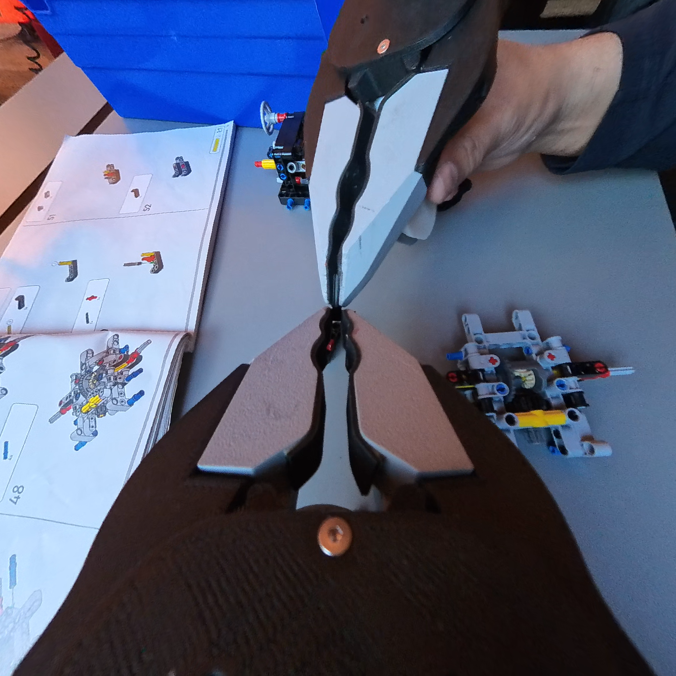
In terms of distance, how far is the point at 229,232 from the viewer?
252 mm

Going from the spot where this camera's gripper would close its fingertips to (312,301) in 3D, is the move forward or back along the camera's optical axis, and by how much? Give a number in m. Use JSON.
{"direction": "forward", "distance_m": 0.064}

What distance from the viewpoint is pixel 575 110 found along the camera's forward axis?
176mm

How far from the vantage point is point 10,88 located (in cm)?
182.3

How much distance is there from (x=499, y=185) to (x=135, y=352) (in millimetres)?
318

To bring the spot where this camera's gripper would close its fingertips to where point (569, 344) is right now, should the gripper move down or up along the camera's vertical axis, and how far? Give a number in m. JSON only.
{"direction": "down", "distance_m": 0.019}

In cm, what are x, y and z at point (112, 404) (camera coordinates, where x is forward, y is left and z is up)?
(17.9, 14.2, -4.2)

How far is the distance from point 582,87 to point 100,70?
0.432m

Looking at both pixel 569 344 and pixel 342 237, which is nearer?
pixel 342 237

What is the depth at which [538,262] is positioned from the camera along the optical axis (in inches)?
8.40

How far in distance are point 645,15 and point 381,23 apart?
0.164m

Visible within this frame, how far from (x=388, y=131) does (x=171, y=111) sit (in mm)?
332

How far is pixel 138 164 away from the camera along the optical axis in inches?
11.66

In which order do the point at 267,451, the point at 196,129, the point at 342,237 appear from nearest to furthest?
the point at 267,451 → the point at 342,237 → the point at 196,129

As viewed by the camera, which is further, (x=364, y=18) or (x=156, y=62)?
(x=156, y=62)

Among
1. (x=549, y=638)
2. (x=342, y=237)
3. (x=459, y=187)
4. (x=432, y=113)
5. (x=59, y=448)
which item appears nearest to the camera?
(x=549, y=638)

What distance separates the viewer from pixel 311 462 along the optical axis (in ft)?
0.240

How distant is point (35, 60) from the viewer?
1916 mm

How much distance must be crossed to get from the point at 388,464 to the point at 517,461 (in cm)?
3.0

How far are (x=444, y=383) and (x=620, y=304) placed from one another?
0.196 m

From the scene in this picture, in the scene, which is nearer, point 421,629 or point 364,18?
point 421,629

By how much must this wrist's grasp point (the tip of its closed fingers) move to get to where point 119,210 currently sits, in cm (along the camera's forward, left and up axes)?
(11.7, 20.7, 10.6)

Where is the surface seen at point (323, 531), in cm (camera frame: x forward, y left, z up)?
(5.1, 0.3, -3.5)

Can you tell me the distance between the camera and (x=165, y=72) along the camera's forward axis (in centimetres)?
27.9

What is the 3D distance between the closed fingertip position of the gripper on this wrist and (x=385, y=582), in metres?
0.120

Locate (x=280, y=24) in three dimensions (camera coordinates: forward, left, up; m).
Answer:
(0.222, 0.045, 0.245)

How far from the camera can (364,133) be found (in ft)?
0.447
